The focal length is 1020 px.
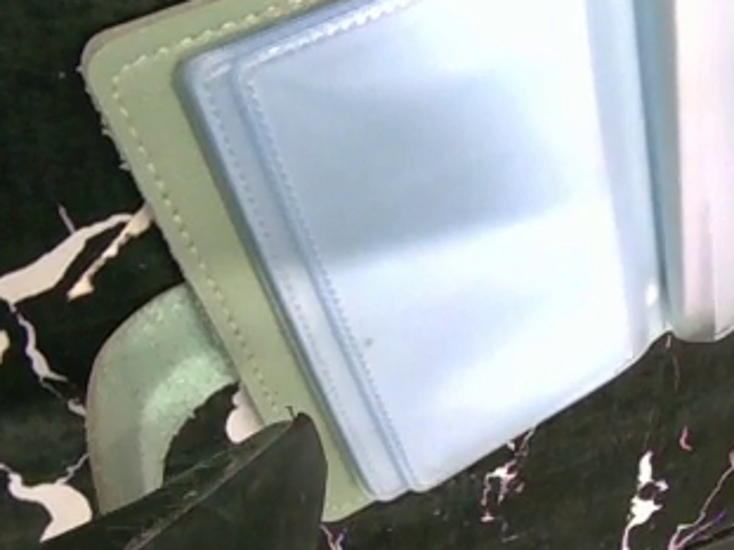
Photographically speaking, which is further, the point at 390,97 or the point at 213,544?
the point at 390,97

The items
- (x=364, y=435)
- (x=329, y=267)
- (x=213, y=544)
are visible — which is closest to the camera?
(x=213, y=544)

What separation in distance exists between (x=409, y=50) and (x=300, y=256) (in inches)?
1.39

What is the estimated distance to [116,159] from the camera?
0.152m

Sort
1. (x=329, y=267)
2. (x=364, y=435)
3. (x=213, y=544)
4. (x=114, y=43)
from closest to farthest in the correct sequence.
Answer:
1. (x=213, y=544)
2. (x=114, y=43)
3. (x=329, y=267)
4. (x=364, y=435)

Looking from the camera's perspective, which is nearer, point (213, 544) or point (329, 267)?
point (213, 544)

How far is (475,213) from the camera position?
0.169 meters

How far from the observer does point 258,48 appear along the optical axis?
0.142 metres

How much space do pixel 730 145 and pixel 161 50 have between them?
0.329 feet

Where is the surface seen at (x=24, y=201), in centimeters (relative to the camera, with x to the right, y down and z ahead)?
(-4.5, -1.0, 15.1)

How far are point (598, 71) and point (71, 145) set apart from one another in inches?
3.13

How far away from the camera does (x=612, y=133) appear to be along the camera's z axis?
17.2 centimetres

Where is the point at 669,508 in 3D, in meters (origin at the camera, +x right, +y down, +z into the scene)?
(0.080, 0.062, 0.260)

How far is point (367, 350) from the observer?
0.175 metres

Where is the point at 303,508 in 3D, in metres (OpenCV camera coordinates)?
(-0.008, 0.031, 0.141)

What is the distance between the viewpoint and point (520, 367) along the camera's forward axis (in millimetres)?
192

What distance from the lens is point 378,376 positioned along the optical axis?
179 mm

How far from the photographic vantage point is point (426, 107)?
15.5 centimetres

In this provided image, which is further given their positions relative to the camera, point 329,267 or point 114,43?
point 329,267

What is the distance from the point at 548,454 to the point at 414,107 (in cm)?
10.3

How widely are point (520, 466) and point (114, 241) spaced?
107 millimetres

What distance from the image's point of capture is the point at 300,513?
141 mm

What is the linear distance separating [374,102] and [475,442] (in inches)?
2.96
